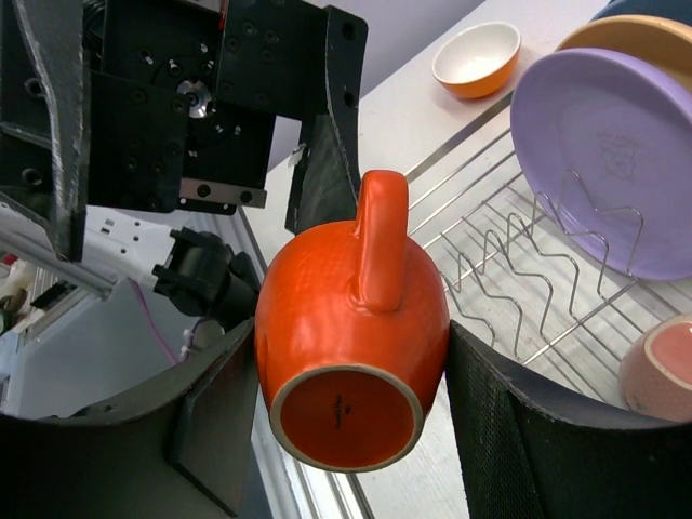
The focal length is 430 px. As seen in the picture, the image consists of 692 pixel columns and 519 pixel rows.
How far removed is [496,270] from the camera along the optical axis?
447mm

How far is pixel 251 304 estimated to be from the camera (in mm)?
556

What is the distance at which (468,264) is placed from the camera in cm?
46.9

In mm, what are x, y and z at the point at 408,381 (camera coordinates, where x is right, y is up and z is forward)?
(12, -27, 99)

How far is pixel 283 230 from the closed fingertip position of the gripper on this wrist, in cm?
51.4

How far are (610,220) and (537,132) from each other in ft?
0.320

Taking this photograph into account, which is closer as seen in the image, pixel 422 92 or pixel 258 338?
pixel 258 338

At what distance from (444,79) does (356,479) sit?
0.518m

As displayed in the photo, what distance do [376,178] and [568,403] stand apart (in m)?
0.066

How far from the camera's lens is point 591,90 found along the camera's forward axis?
30.7cm

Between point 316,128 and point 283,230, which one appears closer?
point 316,128

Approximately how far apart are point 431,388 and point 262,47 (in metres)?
0.151

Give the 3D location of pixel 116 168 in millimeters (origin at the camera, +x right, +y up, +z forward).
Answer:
(-90, 37, 159)

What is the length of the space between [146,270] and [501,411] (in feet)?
1.482

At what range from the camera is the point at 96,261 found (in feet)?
1.488

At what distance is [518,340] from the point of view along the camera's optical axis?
0.402m

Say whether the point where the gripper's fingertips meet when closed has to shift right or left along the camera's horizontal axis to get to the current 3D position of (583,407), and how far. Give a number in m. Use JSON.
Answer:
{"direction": "right", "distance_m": 0.042}

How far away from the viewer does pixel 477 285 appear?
450mm

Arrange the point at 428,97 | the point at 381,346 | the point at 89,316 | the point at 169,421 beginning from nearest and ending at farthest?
the point at 169,421 < the point at 381,346 < the point at 428,97 < the point at 89,316

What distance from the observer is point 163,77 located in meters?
0.168

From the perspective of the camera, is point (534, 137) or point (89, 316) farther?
point (89, 316)

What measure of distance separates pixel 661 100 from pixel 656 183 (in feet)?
0.214

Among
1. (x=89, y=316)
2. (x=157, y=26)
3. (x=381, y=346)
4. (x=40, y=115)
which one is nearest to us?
(x=381, y=346)

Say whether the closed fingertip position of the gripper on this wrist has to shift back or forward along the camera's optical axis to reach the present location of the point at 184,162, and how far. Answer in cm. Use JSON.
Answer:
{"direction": "forward", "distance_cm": 3.7}

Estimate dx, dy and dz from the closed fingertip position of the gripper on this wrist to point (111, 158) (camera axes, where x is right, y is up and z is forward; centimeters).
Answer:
(-8.9, 5.8, 0.8)

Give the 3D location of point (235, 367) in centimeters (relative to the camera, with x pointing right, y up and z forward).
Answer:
(-3.2, -2.7, 11.3)

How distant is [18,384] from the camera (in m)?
0.777
